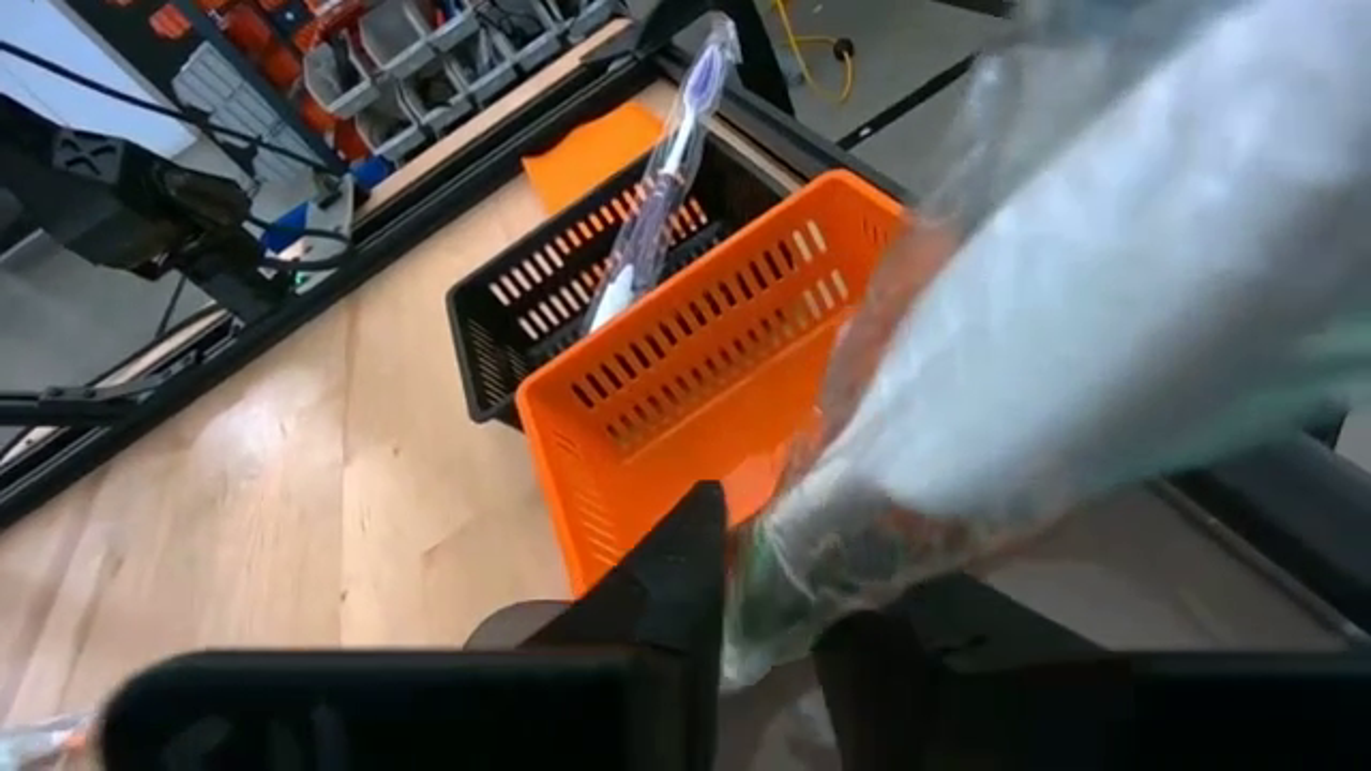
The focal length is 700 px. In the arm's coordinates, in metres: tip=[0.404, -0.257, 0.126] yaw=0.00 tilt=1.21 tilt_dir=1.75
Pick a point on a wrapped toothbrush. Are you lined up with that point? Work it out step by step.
Wrapped toothbrush: at (857, 504)
Going straight down, the gripper lands at: (919, 754)
Gap right in the picture: about 0.019 m (measured parallel to the ground, though from here the point appears left of the landing spot)
Gap up in the picture: about -0.023 m (measured parallel to the ground, though from here the point appears above the landing spot)
Picture right, in the arm's axes = (cos(yaw), sin(yaw)) = (cos(0.00), sin(0.00)) = (1.000, 0.000)
Picture up, in the arm's axes = (-sin(yaw), cos(yaw)) = (0.000, 1.000)
Move = gap right * picture right + gap up * picture up = 0.019 * (1.000, 0.000) + (-0.023) * (0.000, 1.000) = (0.019, -0.023) m
Target = tip + move = (0.404, -0.257) + (0.019, -0.023) = (0.423, -0.280) m
Distance to move = sqrt(0.019^2 + (-0.023)^2) = 0.030 m
Lined up (within 0.02 m)? 0.030 >= 0.02, so no
